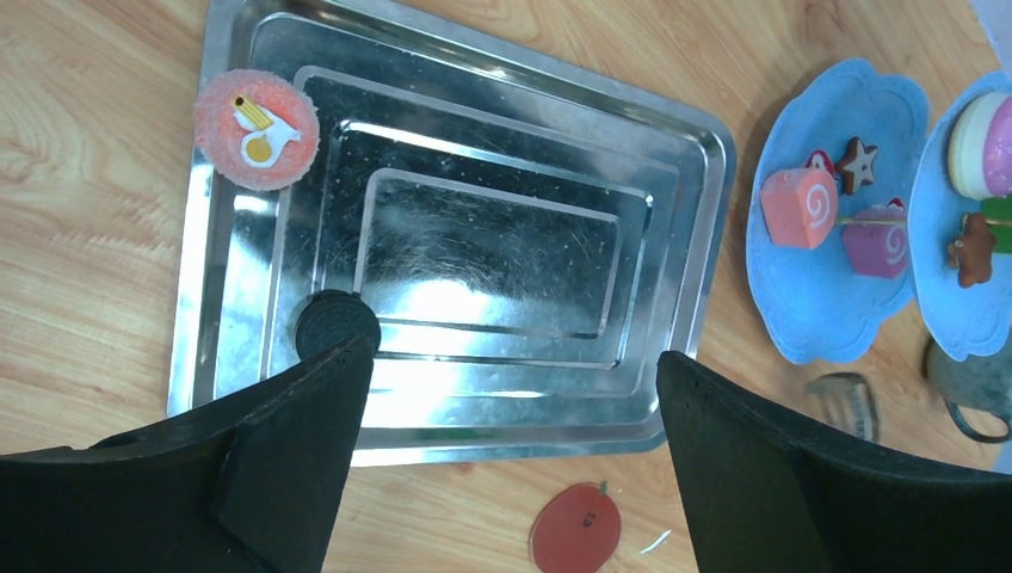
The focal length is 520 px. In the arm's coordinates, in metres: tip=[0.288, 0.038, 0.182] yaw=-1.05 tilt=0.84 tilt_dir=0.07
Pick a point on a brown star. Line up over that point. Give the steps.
Brown star: at (855, 165)
Where the gripper would land: (388, 286)
Offset right in the picture ≈ 0.398 m
Offset up in the picture ≈ 0.092 m
Picture right, in the arm's axes = (cos(yaw), sin(yaw)) = (cos(-1.05), sin(-1.05)) = (0.498, -0.867)
Picture up, in the arm's axes = (-sin(yaw), cos(yaw)) = (0.867, 0.498)
Move = offset right × picture right + offset up × picture up = 0.398 × (0.498, -0.867) + 0.092 × (0.867, 0.498) = (0.278, -0.299) m
New position = tip + move = (0.288, 0.038) + (0.278, -0.299) = (0.566, -0.261) m
Distance to move = √(0.278² + (-0.299)²) = 0.408 m
Lined up already (within 0.02 m)? 0.408 ≥ 0.02, so no
